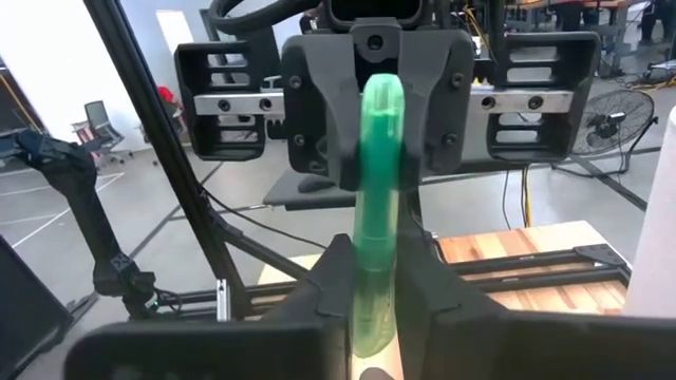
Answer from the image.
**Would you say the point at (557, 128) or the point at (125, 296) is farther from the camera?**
the point at (125, 296)

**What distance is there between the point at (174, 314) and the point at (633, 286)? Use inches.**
31.7 in

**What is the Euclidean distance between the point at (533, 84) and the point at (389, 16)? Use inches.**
3.0 in

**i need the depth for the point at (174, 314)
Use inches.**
30.3 in

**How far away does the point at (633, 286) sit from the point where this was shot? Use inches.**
11.7 in

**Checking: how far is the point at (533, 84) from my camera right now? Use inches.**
6.3 in

